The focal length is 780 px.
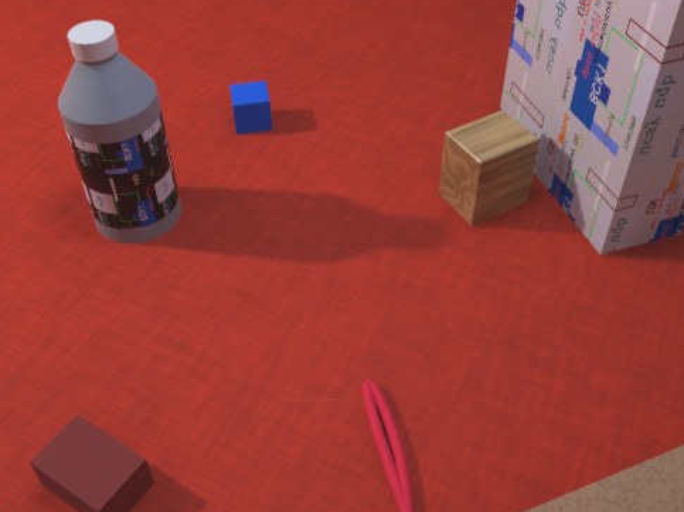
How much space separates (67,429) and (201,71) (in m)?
0.42

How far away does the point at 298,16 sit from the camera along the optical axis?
827 millimetres

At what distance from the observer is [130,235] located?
0.58m

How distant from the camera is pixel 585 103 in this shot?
0.55 metres

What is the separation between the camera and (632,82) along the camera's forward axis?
19.34 inches

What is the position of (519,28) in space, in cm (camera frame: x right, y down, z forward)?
(13.6, -17.5, 60.7)

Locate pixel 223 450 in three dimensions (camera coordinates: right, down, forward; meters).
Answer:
(-0.071, 0.116, 0.467)

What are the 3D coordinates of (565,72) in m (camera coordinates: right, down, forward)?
(0.158, -0.130, 0.560)

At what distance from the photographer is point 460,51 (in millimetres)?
772

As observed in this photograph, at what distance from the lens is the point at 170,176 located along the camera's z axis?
1.899 ft

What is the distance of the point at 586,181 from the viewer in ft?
1.86

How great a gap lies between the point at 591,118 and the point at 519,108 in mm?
102

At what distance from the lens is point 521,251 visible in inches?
22.85

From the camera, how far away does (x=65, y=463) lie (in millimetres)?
431

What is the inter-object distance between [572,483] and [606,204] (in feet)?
0.65

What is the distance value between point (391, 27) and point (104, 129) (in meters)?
0.39
